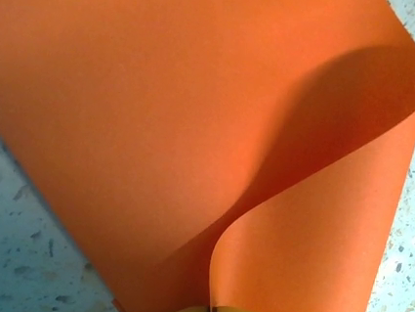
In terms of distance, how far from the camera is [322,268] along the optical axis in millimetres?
102

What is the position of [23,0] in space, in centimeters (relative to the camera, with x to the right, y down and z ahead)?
(-3.4, -2.8, 7.1)

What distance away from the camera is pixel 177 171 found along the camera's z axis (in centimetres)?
8.5

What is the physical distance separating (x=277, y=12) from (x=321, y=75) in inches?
0.77

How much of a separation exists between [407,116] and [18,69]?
0.339 feet

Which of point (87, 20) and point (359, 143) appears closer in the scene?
point (87, 20)

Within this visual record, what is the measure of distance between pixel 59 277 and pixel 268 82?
0.065 meters

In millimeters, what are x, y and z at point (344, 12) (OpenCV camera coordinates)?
(36, -37, 102)

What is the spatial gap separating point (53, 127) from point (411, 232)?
0.359 feet

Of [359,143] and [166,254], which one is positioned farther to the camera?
[359,143]

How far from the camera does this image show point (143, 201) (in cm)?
8.3

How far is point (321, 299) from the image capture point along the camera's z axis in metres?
0.102

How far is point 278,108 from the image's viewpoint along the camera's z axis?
0.313 feet

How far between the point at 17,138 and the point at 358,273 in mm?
95

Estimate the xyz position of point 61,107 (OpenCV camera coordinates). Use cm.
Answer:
(-2.9, -0.9, 7.5)

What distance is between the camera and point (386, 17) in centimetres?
10.8

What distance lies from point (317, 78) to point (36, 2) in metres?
0.067

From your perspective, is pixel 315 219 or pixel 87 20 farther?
pixel 315 219

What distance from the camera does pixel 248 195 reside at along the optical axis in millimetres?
93

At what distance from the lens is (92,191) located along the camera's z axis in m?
0.078

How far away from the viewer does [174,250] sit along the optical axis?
86 millimetres
